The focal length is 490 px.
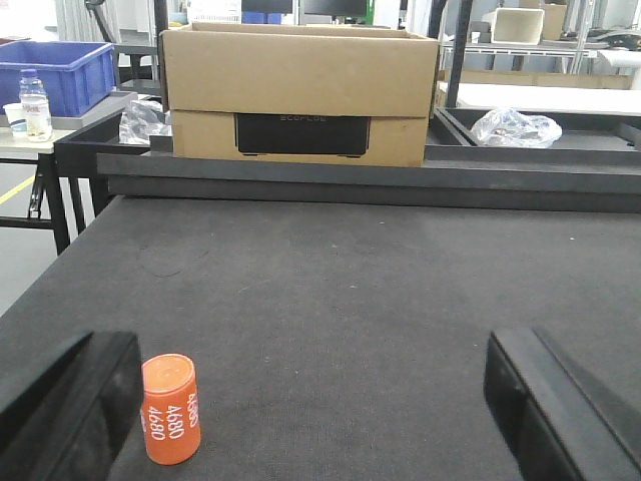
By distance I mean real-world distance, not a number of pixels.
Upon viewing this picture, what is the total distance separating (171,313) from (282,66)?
1.486ft

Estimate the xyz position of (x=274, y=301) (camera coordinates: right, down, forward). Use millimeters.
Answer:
(-46, 104, 625)

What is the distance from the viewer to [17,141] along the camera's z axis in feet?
4.398

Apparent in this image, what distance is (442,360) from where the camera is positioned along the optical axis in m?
0.536

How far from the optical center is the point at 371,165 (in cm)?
88.1

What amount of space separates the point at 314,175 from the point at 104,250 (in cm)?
36.6

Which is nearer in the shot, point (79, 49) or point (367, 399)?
point (367, 399)

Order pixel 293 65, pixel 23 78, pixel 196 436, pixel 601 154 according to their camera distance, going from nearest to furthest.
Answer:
pixel 196 436 < pixel 293 65 < pixel 601 154 < pixel 23 78

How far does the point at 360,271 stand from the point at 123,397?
0.615 metres

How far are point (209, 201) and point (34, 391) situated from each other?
83.5 cm

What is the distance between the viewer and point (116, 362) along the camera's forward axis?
3.69 inches

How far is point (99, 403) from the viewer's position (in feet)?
0.278

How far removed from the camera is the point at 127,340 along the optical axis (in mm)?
100

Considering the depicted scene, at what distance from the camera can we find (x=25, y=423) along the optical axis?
7.7 cm

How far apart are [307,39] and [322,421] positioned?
0.601m

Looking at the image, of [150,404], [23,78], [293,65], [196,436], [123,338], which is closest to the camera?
[123,338]

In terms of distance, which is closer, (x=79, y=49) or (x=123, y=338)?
(x=123, y=338)

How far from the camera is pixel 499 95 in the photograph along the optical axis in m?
2.199

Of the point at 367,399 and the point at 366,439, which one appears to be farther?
the point at 367,399

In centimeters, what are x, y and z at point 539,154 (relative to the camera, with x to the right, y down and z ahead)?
(51.7, -14.4, 113.7)

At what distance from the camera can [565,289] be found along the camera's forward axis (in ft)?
2.220

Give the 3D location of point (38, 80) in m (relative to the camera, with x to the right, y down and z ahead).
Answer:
(-0.702, -0.354, 1.288)

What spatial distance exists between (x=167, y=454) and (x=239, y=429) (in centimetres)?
6.7
